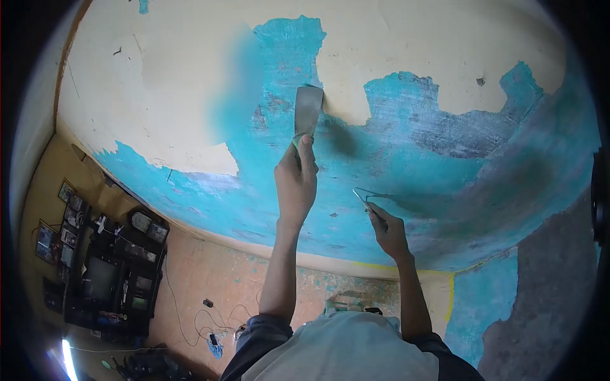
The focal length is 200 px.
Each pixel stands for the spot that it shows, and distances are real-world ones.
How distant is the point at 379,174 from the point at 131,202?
295.4 cm

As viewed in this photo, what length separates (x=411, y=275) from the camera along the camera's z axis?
0.41 m

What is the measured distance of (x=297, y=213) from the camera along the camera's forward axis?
30.1 centimetres

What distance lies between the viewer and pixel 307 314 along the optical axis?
176.5 cm

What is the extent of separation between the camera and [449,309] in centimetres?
106.6

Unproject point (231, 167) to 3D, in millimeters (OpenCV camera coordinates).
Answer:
(-226, -86, 539)

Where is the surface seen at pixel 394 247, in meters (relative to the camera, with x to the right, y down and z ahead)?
(0.201, 0.118, 0.414)

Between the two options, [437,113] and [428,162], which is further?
[428,162]

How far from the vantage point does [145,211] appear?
7.135 ft

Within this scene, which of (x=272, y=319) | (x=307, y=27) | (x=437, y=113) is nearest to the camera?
(x=307, y=27)

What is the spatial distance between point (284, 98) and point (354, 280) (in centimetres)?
202.8

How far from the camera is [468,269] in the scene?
38.07 inches

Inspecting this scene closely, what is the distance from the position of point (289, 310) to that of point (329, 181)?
0.32 meters

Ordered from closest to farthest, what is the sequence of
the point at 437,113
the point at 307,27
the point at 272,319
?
the point at 307,27 < the point at 437,113 < the point at 272,319

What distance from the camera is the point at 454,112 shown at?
0.22 metres

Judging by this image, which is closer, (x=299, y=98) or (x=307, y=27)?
(x=307, y=27)

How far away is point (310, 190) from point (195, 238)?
8.749ft

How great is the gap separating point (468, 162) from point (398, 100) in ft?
0.70

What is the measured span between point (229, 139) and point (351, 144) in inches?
11.23

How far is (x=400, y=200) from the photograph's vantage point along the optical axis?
49.7 centimetres

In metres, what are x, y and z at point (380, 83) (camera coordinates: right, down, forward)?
(0.102, -0.162, 0.232)

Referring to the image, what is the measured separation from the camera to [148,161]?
0.62m

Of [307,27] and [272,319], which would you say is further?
[272,319]
